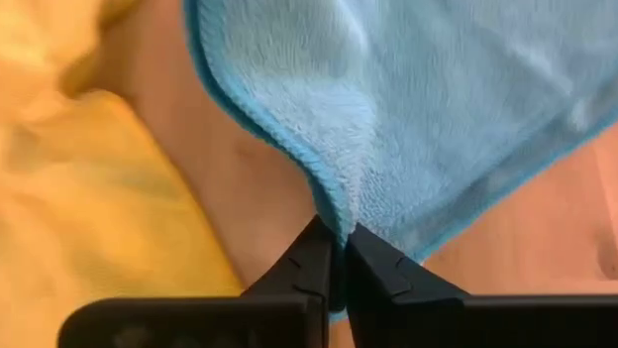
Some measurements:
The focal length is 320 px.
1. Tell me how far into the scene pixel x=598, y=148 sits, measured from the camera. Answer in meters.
~0.146 meters
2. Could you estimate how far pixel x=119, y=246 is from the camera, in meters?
~0.145 meters
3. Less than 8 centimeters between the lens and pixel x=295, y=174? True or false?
False
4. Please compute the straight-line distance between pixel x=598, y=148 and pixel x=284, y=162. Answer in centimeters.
~14.6 centimeters
